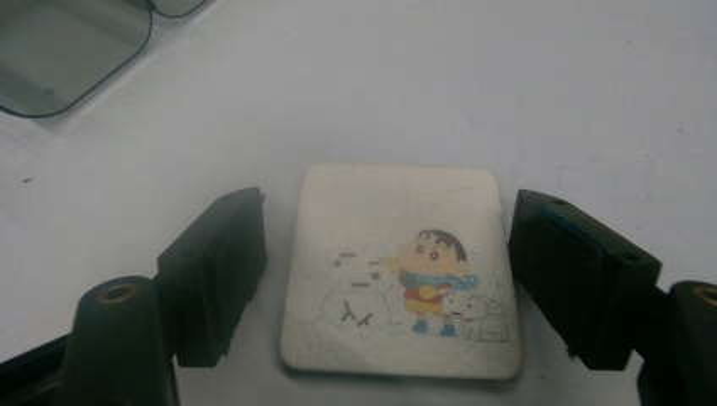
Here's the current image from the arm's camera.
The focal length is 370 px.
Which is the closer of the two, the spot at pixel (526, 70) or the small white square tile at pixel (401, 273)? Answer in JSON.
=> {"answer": "small white square tile at pixel (401, 273)"}
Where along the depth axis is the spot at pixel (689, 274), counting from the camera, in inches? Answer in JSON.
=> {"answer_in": 4.1}
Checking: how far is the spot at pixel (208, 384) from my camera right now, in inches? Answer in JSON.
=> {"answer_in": 3.5}
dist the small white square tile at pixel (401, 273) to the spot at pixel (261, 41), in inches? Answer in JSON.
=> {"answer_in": 4.2}
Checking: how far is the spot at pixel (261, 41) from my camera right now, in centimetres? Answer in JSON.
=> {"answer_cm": 14.5}
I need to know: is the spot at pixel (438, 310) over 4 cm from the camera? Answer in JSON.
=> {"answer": true}
